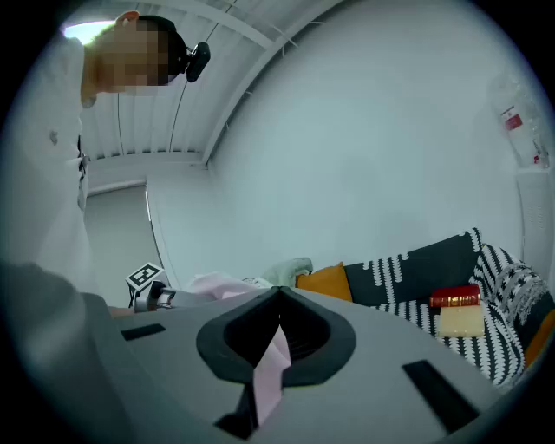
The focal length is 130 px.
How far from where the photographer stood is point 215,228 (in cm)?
176.3

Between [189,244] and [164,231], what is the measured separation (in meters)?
0.366

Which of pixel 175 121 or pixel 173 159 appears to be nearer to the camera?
pixel 175 121

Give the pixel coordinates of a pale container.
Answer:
(519, 131)

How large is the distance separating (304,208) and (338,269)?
1.780 ft

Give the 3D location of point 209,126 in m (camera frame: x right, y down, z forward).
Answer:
(-1.000, -1.376, 1.512)

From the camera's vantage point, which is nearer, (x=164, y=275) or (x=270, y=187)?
(x=164, y=275)

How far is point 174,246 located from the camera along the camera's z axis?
4.458 feet

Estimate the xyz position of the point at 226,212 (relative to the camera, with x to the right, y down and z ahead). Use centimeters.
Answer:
(-79.0, -14.5, 190.7)

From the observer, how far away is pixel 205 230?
5.462ft

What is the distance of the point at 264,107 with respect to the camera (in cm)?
116.7

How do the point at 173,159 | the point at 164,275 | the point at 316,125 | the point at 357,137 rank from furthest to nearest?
the point at 173,159, the point at 316,125, the point at 357,137, the point at 164,275

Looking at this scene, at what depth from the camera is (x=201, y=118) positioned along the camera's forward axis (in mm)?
1347

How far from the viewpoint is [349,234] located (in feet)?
2.881

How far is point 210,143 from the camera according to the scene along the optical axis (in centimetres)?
166.7

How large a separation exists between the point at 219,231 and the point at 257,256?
668mm

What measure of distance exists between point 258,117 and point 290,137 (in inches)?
22.06

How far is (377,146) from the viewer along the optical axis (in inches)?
25.48
